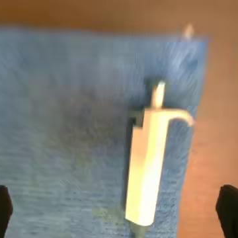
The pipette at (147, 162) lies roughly 11.4 cm from the fingertips.
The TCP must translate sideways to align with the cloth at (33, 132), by 8.0 cm left.
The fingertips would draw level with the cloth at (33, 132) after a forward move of 10.7 cm.
